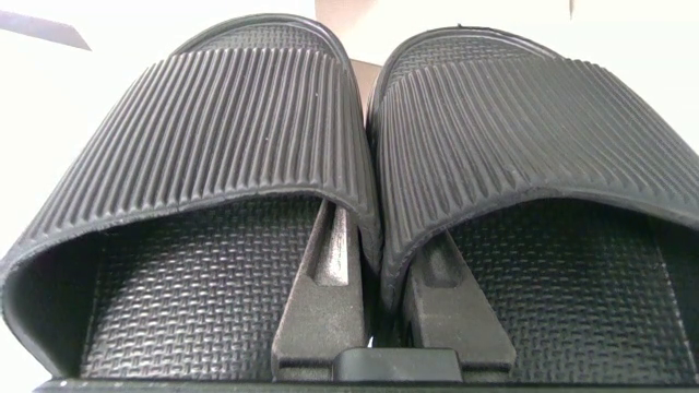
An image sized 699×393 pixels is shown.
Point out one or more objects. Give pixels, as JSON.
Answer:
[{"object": "black slippers", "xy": [251, 120]}]

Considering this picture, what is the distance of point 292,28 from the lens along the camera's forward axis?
157mm
